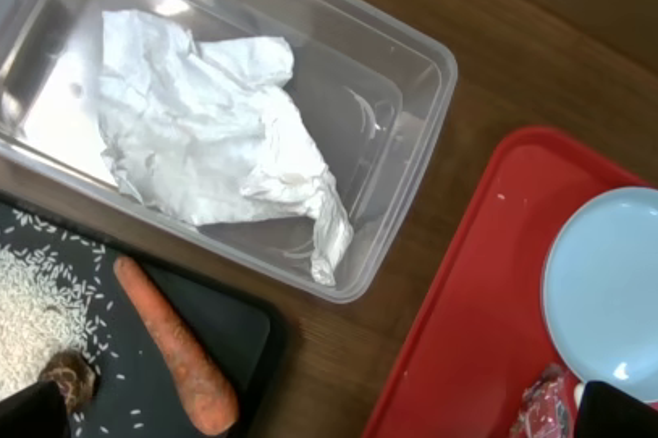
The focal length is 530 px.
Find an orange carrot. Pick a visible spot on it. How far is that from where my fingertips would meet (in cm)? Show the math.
Where the fingertips would meet: at (320, 408), depth ≈ 9.5 cm
Orange carrot: at (204, 388), depth ≈ 37.3 cm
Ahead = object depth − fingertip depth = 37.3 − 9.5 = 27.8 cm
Right of the fingertips ≈ -8.5 cm
Down from the fingertips ≈ 8.4 cm
Straight-line distance = √(ahead² + right² + down²) = √(27.8² + (-8.5)² + 8.4²) = 30.3 cm
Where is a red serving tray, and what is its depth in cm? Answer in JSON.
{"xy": [477, 351], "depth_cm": 44.1}
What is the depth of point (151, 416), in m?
0.394
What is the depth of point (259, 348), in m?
0.413
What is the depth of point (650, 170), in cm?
48.6
